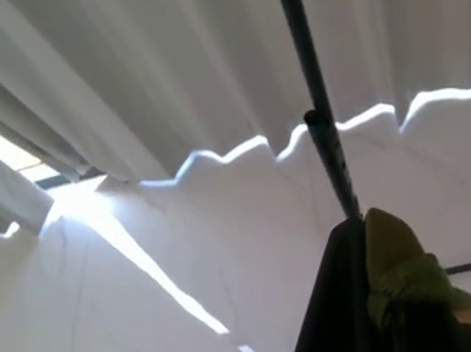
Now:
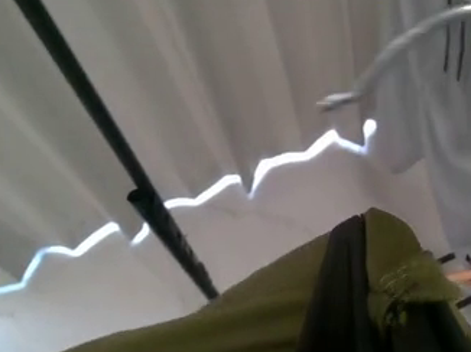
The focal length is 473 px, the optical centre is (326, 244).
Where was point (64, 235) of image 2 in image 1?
[216, 141]
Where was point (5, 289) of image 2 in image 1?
[160, 183]
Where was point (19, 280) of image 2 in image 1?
[172, 177]
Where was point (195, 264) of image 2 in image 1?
[352, 197]
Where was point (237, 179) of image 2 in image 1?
[390, 109]
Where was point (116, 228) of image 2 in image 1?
[263, 142]
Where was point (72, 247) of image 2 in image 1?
[222, 154]
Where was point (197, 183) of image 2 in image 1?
[348, 108]
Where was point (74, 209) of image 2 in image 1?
[229, 118]
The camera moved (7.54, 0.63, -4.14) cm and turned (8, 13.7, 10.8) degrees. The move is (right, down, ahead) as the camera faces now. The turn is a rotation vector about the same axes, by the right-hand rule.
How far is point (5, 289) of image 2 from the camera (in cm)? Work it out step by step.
Same point in image 1: (160, 183)
Lens distortion: too large to triangulate
Depth ≈ 149.2 cm
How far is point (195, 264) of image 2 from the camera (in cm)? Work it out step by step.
Same point in image 1: (352, 197)
Lens distortion: small
Without the rotation = (352, 197) rotated by (-8, -13.7, -10.8) degrees = (235, 270)
Parallax in x = 235 - 195 = 40 px
Pixels from centre = 235 - 326 = -91 px
Depth = (focal length * move right - pixels from centre * move ahead) / parallax = (473 * 7.54 - (-91) * (-4.14)) / 40 = (3566.42 - 376.74) / 40 = 3189.68 / 40 = 79.7 cm
